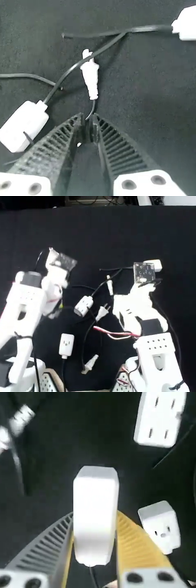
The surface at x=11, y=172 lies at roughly 3.3 in from the camera.
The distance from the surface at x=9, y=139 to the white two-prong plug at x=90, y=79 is 4.0 in.
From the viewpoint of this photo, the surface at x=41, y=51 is 9.0 in away.
